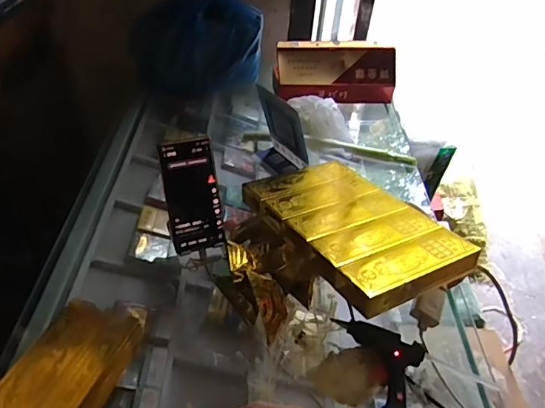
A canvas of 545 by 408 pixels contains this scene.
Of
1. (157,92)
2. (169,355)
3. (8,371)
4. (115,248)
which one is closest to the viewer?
(8,371)

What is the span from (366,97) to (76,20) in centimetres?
70.7

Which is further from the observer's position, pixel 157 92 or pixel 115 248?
pixel 157 92

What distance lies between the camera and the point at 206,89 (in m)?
1.01

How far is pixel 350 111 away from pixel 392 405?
91.2 cm

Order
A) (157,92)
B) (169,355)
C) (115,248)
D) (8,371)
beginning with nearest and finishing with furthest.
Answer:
(8,371) < (169,355) < (115,248) < (157,92)

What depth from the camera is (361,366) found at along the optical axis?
1.890ft

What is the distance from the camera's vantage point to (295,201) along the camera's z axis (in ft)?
2.34

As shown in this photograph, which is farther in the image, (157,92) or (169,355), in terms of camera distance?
(157,92)

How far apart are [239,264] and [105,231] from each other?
25.3 cm

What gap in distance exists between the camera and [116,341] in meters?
0.57

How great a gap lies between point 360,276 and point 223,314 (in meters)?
0.26

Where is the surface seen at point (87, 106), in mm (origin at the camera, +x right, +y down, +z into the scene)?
(-485, -259, 1235)

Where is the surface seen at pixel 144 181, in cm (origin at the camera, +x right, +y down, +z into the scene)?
(-24.2, -4.3, 88.3)

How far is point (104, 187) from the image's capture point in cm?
81.4

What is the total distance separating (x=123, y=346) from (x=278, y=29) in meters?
0.88

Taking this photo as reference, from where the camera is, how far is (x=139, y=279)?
0.73m

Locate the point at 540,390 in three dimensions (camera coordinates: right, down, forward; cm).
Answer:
(82.7, 57.6, 141.2)

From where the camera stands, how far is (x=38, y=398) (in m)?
0.51

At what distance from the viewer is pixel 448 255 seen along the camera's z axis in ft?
1.97

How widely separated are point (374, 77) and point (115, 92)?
682mm

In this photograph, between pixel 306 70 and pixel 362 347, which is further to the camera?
pixel 306 70

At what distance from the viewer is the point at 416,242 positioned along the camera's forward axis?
62.0 cm
